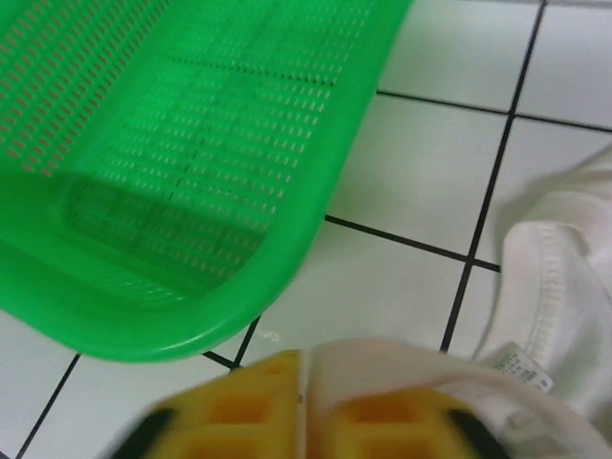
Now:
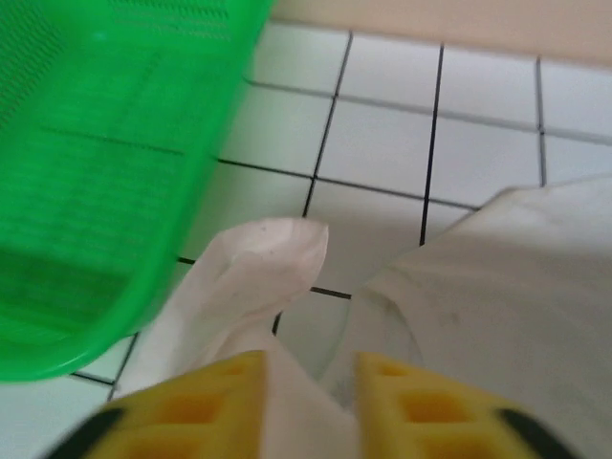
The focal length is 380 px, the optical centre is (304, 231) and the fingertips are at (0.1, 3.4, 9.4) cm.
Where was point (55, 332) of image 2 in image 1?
[169, 291]
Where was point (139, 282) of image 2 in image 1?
[277, 244]
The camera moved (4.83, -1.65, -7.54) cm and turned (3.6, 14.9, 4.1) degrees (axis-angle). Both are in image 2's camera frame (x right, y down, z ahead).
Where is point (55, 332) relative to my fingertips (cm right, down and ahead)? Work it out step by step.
Match in image 1: (169, 291)
Lens distortion: small
With the camera's turn undone = (169, 291) rotated by (-3.6, -14.9, -4.1) degrees = (47, 341)
Disparity in y = 341 − 332 = 9 px, too small to triangulate
Estimated depth ≈ 27.4 cm
Right of the camera ≈ -18.2 cm
Down from the camera ≈ 7.4 cm
Offset = (right, down, depth) − fingertips = (-18.2, 7.4, 27.4) − (0.1, 3.4, 9.4) = (-18.3, 4.0, 18.0) cm
If I closed now, would that point be between the fingertips? no
